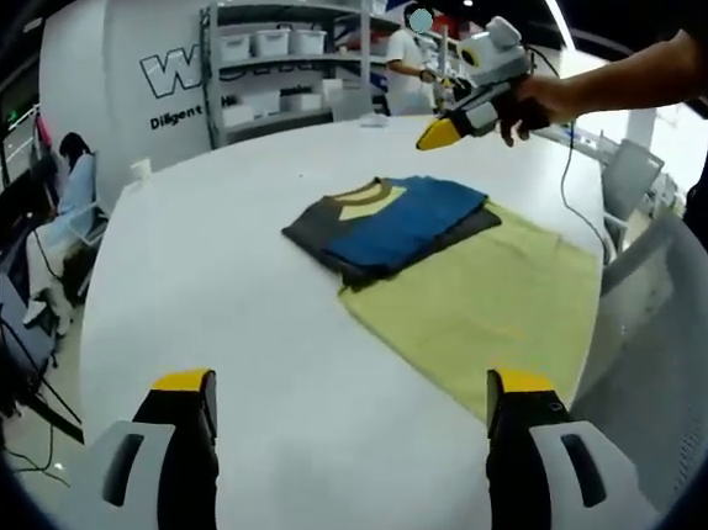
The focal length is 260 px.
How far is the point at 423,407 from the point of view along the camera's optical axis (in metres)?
0.176

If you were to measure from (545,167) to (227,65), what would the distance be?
2.117 meters

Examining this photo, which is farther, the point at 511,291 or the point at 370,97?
the point at 370,97

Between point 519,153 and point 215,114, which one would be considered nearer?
point 519,153

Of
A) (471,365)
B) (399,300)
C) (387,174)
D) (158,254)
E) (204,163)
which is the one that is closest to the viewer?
(471,365)

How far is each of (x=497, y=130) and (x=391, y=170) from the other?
1.114 m

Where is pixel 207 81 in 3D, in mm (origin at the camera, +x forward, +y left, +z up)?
(1713, 1379, 1687)

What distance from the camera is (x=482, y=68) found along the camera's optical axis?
0.675 ft

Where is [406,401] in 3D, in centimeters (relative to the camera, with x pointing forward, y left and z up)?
(18.1, -4.0, -10.6)

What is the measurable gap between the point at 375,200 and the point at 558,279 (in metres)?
0.315

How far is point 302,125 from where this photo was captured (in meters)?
2.562

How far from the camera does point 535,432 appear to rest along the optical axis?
0.177ft

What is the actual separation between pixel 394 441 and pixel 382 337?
96 millimetres

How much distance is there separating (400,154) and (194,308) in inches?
24.76

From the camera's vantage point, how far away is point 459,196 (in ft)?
1.413

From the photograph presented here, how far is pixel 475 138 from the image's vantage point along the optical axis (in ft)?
3.109

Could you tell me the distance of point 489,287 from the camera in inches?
10.68

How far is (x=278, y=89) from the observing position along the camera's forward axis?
7.394 feet

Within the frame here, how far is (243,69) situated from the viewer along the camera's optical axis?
190.1 centimetres

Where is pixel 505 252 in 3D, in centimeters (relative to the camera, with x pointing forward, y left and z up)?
(32.3, -21.1, 1.7)

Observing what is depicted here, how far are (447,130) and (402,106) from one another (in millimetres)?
1540

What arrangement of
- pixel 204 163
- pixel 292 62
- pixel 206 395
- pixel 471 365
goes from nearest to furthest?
pixel 206 395 < pixel 471 365 < pixel 204 163 < pixel 292 62

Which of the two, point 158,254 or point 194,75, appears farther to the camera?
point 194,75
